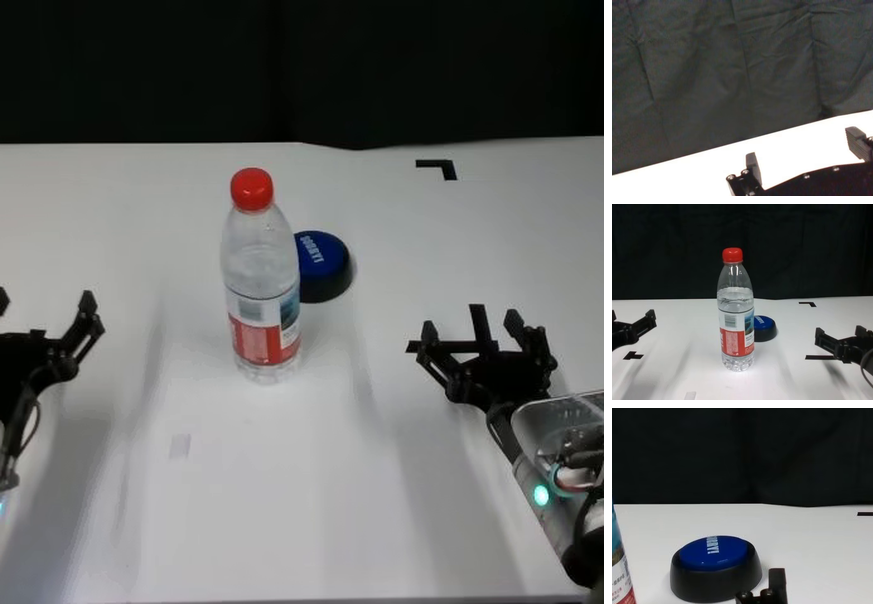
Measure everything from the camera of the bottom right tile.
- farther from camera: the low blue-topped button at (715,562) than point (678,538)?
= no
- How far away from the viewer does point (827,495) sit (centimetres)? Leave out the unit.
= 55.6
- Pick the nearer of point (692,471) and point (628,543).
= point (628,543)
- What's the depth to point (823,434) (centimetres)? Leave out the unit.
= 53.0
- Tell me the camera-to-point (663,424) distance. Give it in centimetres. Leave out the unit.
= 59.0
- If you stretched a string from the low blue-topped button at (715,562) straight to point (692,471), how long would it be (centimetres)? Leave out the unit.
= 30.2
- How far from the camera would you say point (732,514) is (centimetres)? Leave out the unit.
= 57.0
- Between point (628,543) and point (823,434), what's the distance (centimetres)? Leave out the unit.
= 29.5
